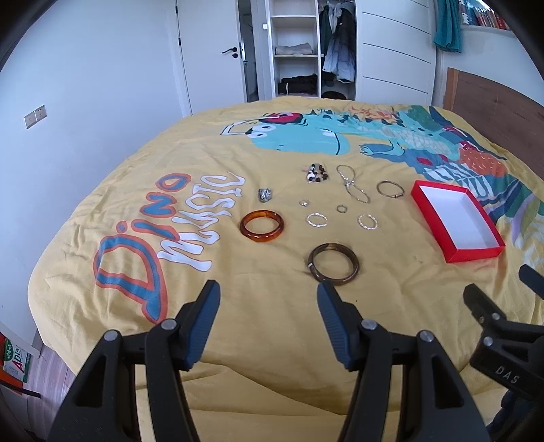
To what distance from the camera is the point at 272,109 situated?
962 millimetres

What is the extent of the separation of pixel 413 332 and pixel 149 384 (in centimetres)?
29.2

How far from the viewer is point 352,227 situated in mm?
350

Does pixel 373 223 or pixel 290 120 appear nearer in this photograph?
pixel 373 223

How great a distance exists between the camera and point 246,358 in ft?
0.664

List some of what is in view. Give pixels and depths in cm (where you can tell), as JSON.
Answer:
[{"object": "silver chain", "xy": [352, 183]}, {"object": "dark brown bangle", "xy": [333, 262]}, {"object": "amber bangle", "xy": [261, 225]}, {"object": "beaded bracelet", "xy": [317, 172]}, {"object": "open wardrobe", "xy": [302, 51], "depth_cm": 120.2}, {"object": "empty red box", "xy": [456, 220]}]

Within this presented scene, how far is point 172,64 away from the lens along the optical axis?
1.606 metres

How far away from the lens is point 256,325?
9.17 inches

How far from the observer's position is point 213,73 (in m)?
1.583

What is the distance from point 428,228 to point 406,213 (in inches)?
2.33

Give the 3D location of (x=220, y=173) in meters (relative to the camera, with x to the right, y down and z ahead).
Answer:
(-0.120, -0.137, 0.494)

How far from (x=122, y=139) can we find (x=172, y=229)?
1.616 metres

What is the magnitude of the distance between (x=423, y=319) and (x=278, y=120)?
84.1 centimetres

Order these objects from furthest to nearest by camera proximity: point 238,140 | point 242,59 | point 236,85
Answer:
1. point 236,85
2. point 242,59
3. point 238,140

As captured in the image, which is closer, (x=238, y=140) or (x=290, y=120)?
(x=238, y=140)

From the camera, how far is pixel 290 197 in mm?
423

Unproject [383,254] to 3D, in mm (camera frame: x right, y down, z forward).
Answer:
(183, 41, 299)

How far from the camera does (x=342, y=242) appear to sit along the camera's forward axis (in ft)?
1.061
